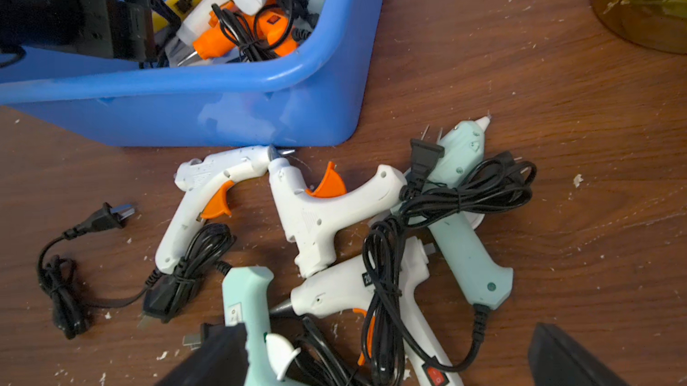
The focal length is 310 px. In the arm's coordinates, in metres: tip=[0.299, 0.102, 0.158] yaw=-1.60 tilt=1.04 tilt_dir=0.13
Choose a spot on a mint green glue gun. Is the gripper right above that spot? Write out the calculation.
Mint green glue gun: pixel (251, 297)
Going straight down, the gripper lands at: (431, 361)
Error right in the image: about -0.127 m
Error up in the image: about 0.037 m
Image right, in the arm's axes = (cos(yaw), sin(yaw)) = (cos(-1.60), sin(-1.60)) = (-0.029, -1.000)
Image up, in the arm's axes = (-sin(yaw), cos(yaw)) = (1.000, -0.029)
Move = error right * image right + error up * image up = -0.127 * (-0.029, -1.000) + 0.037 * (1.000, -0.029) = (0.041, 0.126) m
New position = tip + move = (0.299, 0.102) + (0.041, 0.126) = (0.340, 0.228) m
Length of the move = sqrt(0.041^2 + 0.126^2) = 0.133 m
Lined up (within 0.02 m)? 0.133 >= 0.02, so no
